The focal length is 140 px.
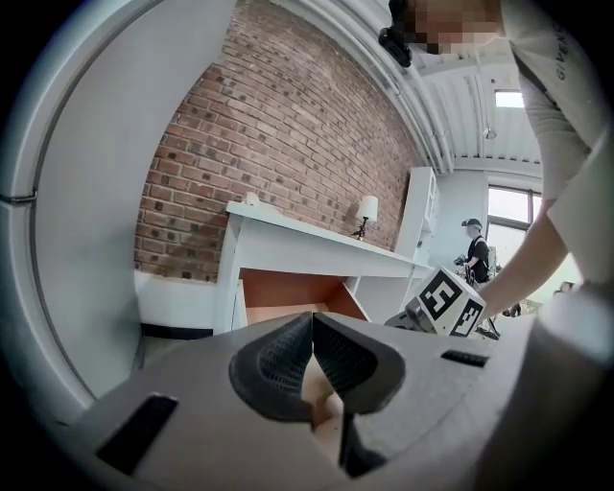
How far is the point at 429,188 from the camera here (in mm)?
1313

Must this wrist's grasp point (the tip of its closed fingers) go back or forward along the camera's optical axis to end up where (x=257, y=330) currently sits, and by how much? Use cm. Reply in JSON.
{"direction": "back", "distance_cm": 3.8}

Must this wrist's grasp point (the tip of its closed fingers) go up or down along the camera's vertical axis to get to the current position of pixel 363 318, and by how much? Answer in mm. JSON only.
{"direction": "down", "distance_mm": 137}

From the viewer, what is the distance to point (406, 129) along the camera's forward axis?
140.8 cm

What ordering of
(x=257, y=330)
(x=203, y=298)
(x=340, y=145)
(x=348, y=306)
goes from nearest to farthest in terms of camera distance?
(x=257, y=330)
(x=348, y=306)
(x=203, y=298)
(x=340, y=145)

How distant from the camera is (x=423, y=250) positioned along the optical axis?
5.985ft

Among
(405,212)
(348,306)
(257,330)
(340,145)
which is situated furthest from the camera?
(405,212)

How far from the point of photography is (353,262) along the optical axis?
354mm

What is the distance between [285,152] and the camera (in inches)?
28.14

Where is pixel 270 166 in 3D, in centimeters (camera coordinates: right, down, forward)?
(-20.3, -40.6, 69.1)

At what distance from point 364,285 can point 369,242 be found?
57.1 centimetres

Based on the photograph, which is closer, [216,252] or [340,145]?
[216,252]

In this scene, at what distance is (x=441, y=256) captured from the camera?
1.953 m

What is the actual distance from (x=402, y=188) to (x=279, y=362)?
2.013 m

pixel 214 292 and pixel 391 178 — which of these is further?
pixel 391 178

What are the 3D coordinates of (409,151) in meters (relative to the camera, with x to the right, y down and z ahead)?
(1.334, -1.230, 1.518)

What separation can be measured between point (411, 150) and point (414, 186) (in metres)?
0.636

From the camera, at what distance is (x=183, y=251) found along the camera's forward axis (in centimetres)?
55.0

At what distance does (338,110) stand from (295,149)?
1.709 ft

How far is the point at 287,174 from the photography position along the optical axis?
0.752 m

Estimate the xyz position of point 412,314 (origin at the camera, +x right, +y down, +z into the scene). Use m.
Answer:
(0.160, 0.109, 0.185)

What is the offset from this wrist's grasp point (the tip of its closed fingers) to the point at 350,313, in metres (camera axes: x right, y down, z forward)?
(0.105, 0.134, 0.254)

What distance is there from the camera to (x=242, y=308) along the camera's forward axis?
0.200 m

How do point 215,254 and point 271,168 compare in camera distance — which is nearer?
point 215,254

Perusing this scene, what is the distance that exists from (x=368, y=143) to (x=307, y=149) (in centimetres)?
66.5

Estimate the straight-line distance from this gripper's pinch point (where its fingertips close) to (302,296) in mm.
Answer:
272

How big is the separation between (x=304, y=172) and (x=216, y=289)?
80.5 centimetres
